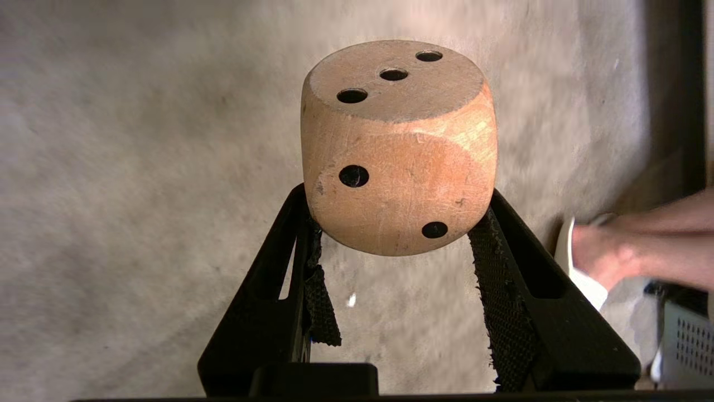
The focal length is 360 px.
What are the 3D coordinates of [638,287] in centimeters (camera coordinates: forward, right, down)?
(82.1, 64.6, 19.4)

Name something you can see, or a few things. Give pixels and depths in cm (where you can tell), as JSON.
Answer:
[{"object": "tan wooden die", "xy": [399, 148]}, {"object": "carpet", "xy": [139, 167], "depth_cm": 38.7}]

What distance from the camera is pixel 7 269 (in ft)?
1.19

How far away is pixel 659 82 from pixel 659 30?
0.10m

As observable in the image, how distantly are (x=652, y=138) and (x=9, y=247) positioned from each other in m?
1.08

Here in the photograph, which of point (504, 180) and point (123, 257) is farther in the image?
point (504, 180)

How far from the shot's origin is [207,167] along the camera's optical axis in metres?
0.41

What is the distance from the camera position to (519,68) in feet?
1.86

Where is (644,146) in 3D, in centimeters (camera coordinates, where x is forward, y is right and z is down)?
(75.8, 60.8, -12.2)

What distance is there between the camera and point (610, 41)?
62.6cm

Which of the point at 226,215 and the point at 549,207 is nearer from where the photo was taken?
the point at 226,215

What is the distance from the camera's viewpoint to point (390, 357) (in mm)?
594

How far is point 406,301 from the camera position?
1.898 feet

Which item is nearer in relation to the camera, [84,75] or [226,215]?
[84,75]

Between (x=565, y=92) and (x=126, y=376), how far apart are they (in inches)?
30.67

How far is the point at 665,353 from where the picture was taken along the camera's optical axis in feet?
2.95

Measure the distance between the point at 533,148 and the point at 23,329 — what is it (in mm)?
745

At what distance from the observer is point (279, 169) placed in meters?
0.45
